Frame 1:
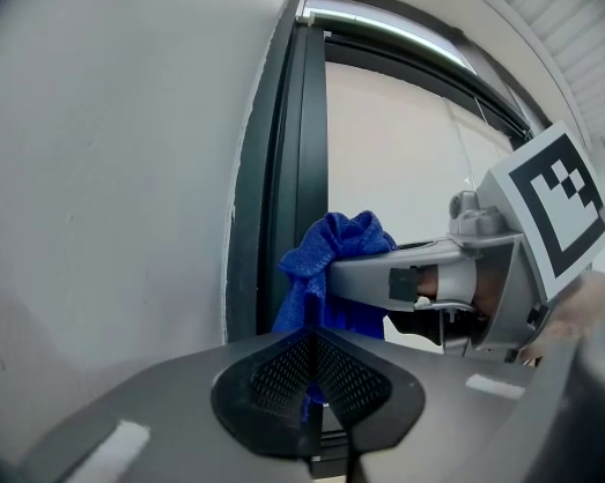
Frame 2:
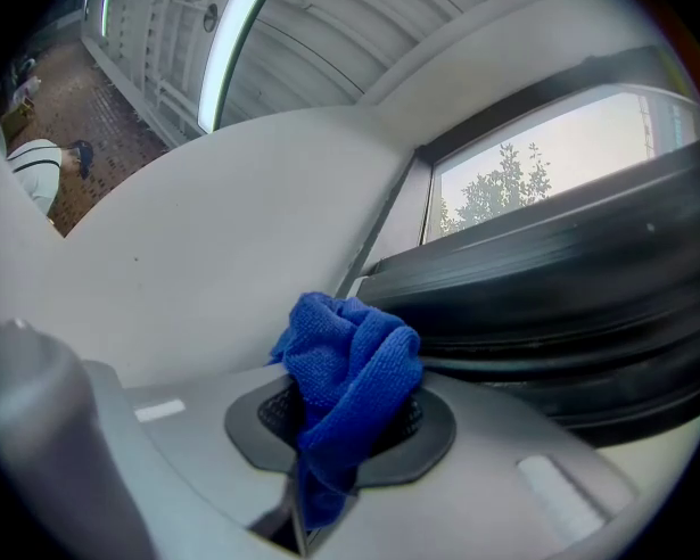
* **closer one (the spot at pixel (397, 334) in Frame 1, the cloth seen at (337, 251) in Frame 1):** the cloth seen at (337, 251) in Frame 1
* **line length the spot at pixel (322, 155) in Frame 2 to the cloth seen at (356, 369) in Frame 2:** 34.7 centimetres
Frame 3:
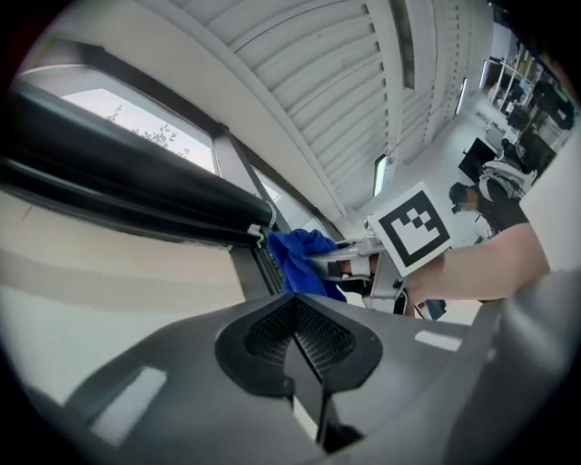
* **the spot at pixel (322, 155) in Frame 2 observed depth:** 27.8 centimetres
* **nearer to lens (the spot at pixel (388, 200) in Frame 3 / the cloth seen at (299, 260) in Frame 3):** the cloth seen at (299, 260) in Frame 3
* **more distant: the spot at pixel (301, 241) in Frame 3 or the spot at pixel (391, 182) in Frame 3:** the spot at pixel (391, 182) in Frame 3
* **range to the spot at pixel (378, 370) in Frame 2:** 6.5 centimetres
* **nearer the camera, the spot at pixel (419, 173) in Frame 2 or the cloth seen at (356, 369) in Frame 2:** the cloth seen at (356, 369) in Frame 2
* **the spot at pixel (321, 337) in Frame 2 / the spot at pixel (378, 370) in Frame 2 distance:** 2.9 centimetres
